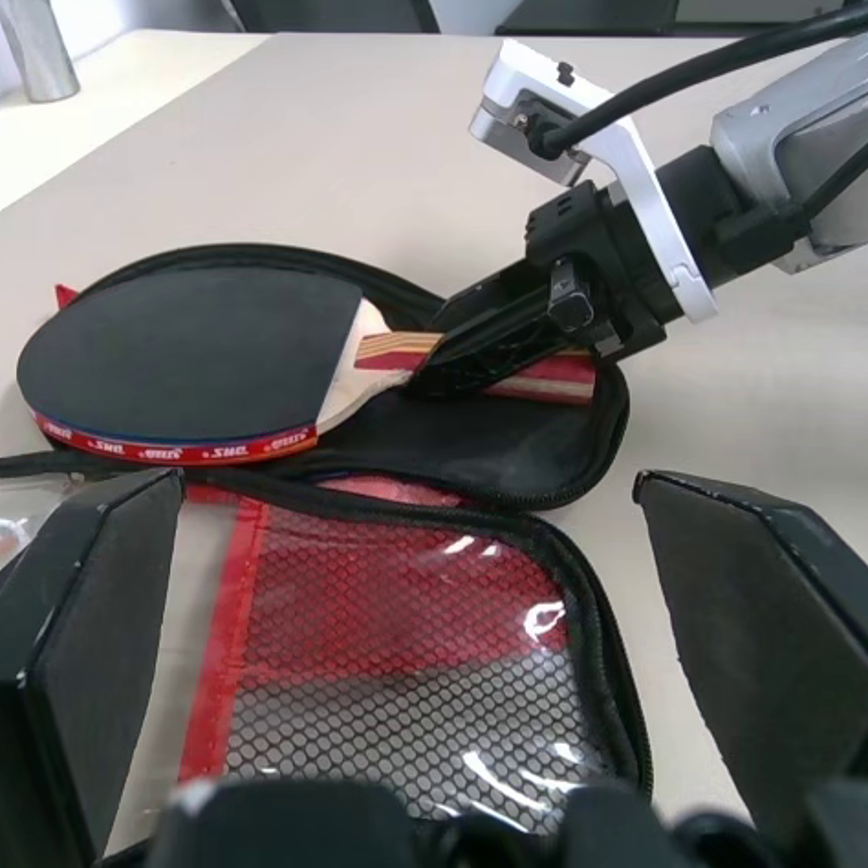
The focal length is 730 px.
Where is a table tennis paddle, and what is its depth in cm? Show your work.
Location: (233, 354)
Endpoints: (17, 372), (421, 359)
Size in the image = sqrt((421 - 17)^2 + (372 - 359)^2) = 404 px
Real size ≈ 17.9 cm
Distance = focal length * real size / size in the image = 730 * 17.9 / 404 = 32.3 cm
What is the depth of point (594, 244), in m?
0.241
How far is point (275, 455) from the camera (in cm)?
27.5
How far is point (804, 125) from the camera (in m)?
0.213
